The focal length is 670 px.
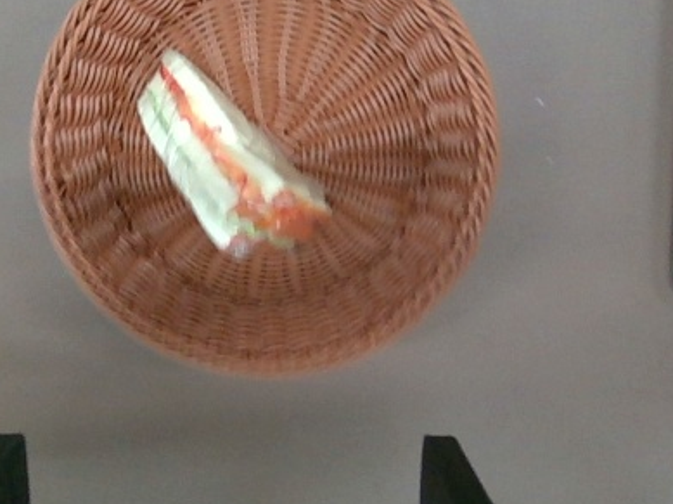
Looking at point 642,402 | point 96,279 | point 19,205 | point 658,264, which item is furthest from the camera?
point 642,402

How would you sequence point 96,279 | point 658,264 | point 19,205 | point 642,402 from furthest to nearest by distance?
point 642,402, point 658,264, point 19,205, point 96,279

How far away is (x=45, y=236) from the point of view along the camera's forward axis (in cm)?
47.5

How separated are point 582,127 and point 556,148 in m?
0.02

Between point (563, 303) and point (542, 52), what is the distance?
0.19 meters

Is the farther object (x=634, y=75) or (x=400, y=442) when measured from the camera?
(x=400, y=442)

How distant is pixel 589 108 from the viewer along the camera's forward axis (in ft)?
1.58

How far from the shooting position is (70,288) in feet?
1.60

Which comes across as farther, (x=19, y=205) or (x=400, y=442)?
(x=400, y=442)

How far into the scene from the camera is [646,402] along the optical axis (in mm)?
558

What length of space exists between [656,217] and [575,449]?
7.79 inches

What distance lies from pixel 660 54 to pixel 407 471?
365 mm

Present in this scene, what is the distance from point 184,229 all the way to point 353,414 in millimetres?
202

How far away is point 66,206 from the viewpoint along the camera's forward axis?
422 mm

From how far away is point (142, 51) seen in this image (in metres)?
0.43

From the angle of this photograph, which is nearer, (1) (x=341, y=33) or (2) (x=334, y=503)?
(1) (x=341, y=33)

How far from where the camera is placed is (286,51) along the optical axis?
44.1 cm

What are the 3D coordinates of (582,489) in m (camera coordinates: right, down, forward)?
(0.201, 0.196, 0.578)

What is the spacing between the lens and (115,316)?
43.8cm

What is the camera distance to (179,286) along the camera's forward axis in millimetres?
473

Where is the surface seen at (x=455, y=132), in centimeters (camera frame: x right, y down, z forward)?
(7.6, -7.8, 44.1)

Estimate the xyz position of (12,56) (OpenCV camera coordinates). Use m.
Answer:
(-0.221, -0.133, 0.435)

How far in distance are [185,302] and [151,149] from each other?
109 mm
